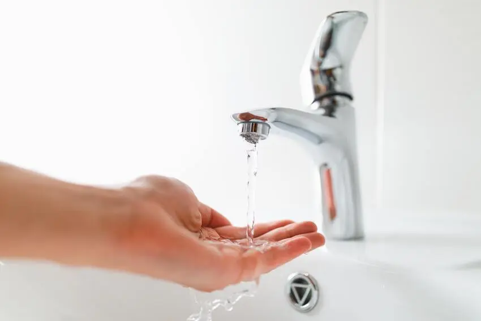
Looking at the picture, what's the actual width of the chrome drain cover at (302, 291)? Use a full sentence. A gripper closing on the chrome drain cover at (302, 291) needs an opening of about 3.1 centimeters.
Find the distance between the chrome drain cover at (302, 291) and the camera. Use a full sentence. The range from the camera to the chrome drain cover at (302, 291) is 50.4 centimeters.
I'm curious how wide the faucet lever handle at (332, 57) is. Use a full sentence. In reality, the faucet lever handle at (332, 57) is 3.3 centimeters wide.
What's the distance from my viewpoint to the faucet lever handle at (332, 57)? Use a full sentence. The distance from the camera to the faucet lever handle at (332, 57) is 51.2 centimeters.
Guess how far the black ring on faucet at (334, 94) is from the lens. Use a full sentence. Along the camera's viewing axis, the black ring on faucet at (334, 94) is 52.3 centimeters out.
